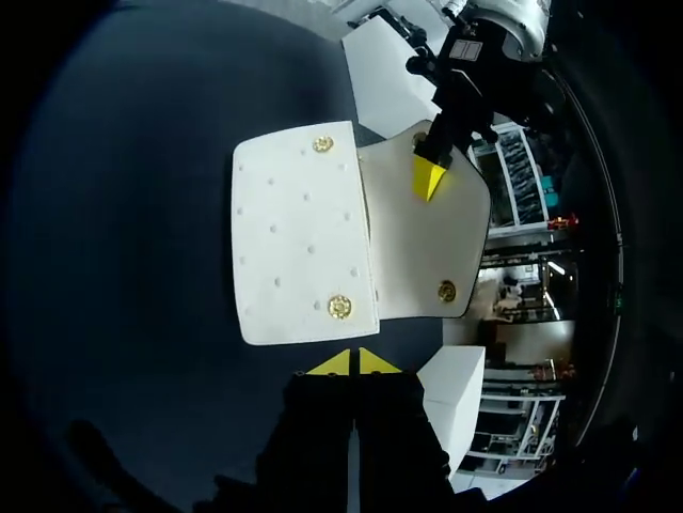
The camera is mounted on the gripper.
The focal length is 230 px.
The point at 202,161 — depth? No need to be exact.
189 mm
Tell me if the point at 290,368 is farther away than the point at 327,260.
Yes
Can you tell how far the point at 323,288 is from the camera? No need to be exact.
177 mm
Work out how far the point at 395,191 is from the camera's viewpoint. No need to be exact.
219 mm
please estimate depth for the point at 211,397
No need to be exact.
174 mm
